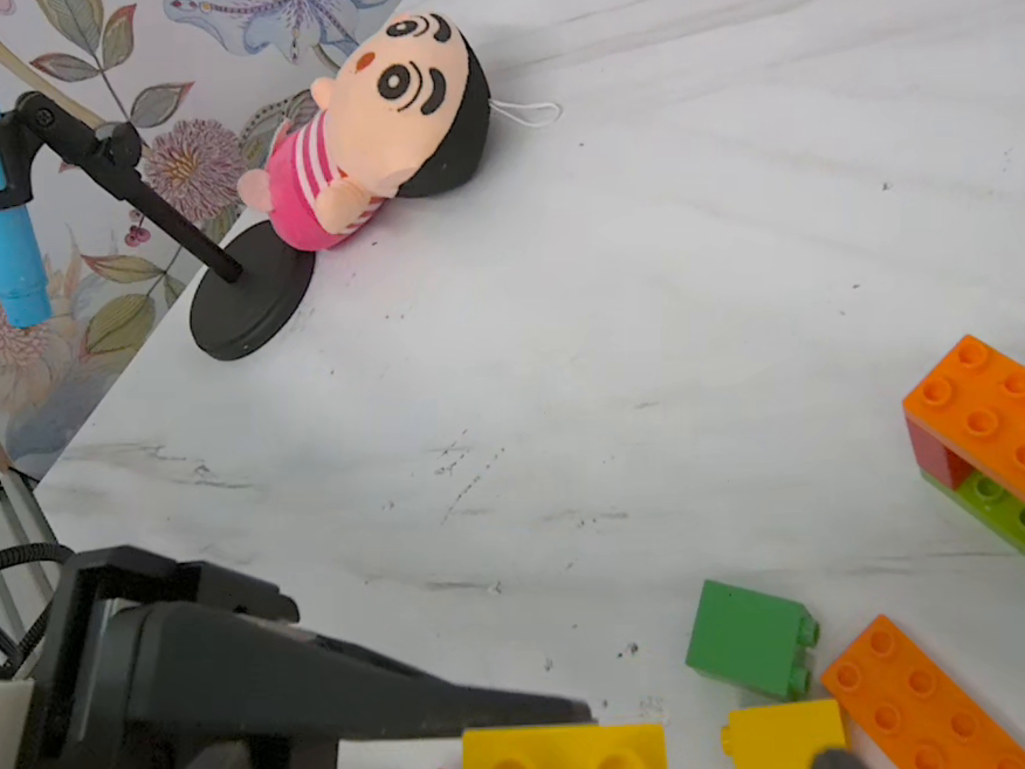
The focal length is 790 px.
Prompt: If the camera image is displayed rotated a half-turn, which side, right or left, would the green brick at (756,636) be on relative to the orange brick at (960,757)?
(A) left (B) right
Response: B

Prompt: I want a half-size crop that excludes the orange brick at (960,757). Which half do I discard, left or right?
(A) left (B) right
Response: B

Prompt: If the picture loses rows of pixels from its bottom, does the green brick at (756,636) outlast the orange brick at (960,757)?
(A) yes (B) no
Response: A

